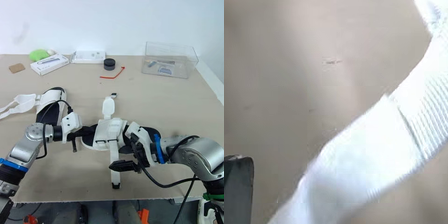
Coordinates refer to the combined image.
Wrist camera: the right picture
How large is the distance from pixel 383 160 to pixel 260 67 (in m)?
0.101

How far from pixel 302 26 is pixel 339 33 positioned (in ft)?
0.077

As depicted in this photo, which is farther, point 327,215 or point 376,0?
point 376,0

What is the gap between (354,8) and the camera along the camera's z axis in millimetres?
169

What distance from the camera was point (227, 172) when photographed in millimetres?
80

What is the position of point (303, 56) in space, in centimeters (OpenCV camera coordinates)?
(-1.6, -2.6, 17.2)

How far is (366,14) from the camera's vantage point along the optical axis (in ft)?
0.538

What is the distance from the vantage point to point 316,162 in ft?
0.418

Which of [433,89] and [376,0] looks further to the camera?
[376,0]

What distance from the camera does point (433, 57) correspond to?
0.310 feet

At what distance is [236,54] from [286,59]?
0.036 meters

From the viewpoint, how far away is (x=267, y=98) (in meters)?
0.171

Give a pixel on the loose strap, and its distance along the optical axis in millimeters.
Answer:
(354,156), 111 millimeters

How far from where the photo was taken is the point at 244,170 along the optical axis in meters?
0.093

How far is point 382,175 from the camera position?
0.104 metres

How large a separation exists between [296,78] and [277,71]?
1.3 cm

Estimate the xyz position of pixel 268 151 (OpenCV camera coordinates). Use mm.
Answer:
(-30, 17, 156)

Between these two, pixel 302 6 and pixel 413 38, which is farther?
pixel 302 6
